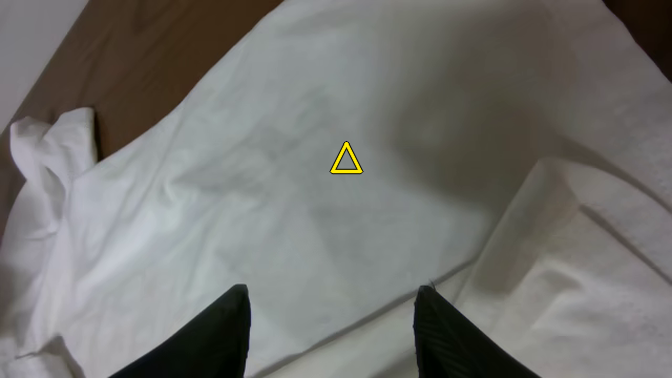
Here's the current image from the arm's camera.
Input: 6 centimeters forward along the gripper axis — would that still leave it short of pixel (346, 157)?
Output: yes
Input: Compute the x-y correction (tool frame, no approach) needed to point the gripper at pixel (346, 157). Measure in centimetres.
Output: right by 0.7 centimeters / up by 0.8 centimeters
